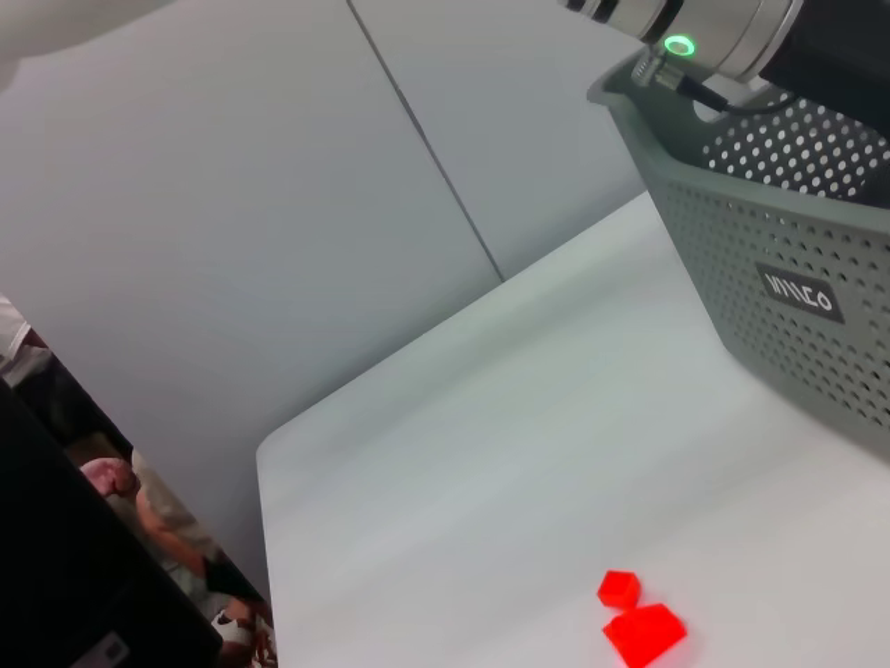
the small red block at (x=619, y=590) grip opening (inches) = 0.8
